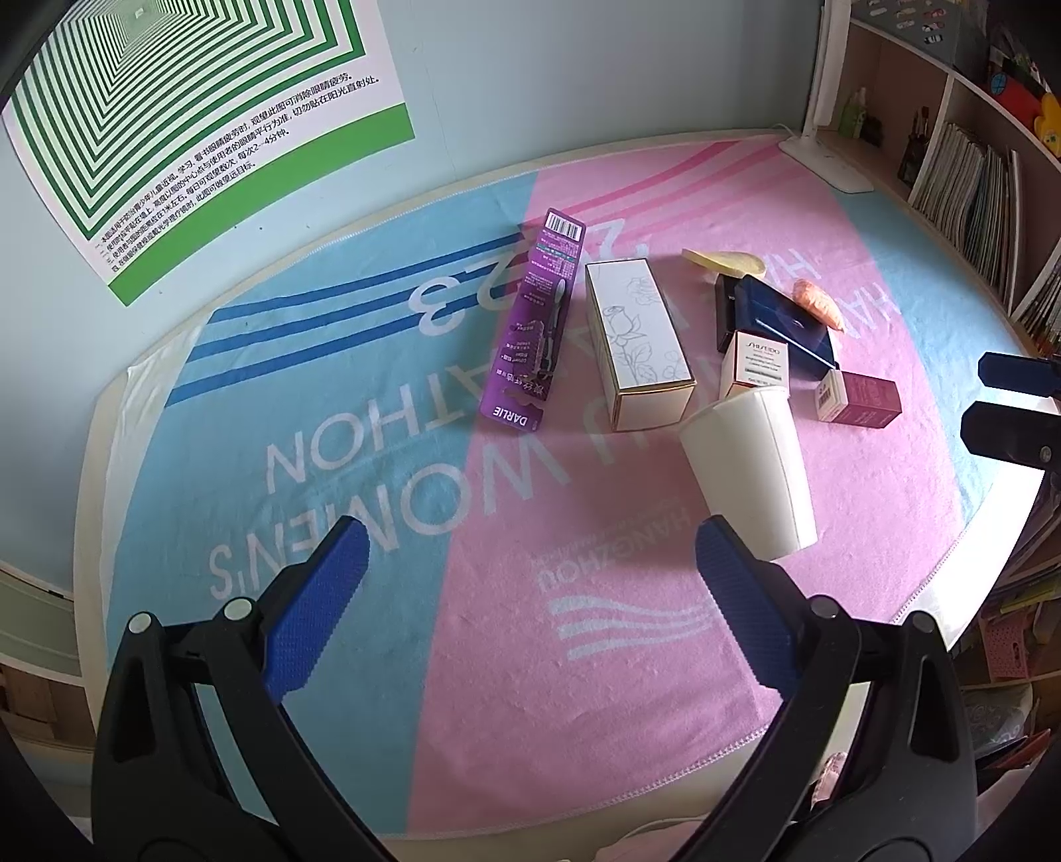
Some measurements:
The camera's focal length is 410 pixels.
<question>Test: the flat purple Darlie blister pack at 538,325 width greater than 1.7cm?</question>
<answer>yes</answer>
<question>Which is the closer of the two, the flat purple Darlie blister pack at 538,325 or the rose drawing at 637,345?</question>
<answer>The closer one is the rose drawing.</answer>
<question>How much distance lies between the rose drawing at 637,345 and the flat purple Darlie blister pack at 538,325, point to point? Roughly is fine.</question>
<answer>About 0.08m, straight-line.</answer>
